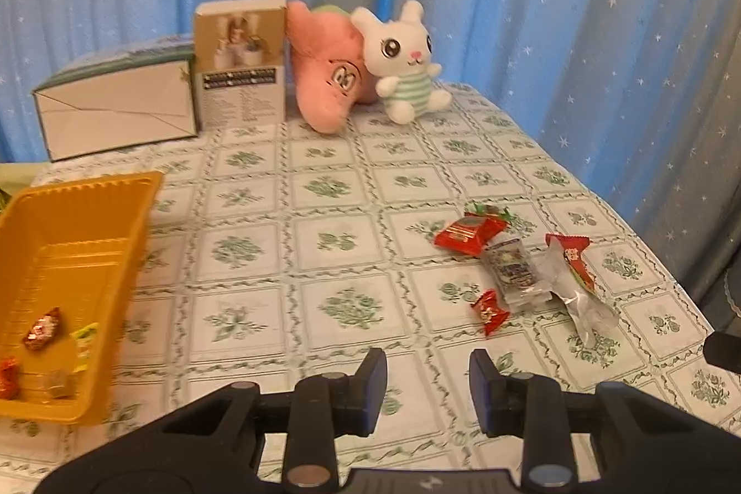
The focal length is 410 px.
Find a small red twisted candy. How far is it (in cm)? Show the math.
Location: (489, 310)
Edges: (480, 296), (500, 327)
Span in the image = √((500 − 480)² + (327 − 296)²) = 37 px
Real span ≈ 3.2 cm
Depth = focal length × real span ÷ span in the image = 410 × 3.2 ÷ 37 = 35.5 cm
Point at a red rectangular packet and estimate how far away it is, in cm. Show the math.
Location: (469, 234)
Edges: (458, 220), (485, 247)
Span in the image = √((485 − 458)² + (247 − 220)²) = 38 px
Real span ≈ 3.8 cm
Depth = focal length × real span ÷ span in the image = 410 × 3.8 ÷ 38 = 41.0 cm
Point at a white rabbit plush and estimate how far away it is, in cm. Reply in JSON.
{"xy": [405, 60], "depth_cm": 55.0}
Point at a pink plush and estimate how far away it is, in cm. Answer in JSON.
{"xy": [325, 74], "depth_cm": 54.7}
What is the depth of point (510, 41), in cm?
79.9
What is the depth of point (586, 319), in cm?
35.3
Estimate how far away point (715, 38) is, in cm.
76.0
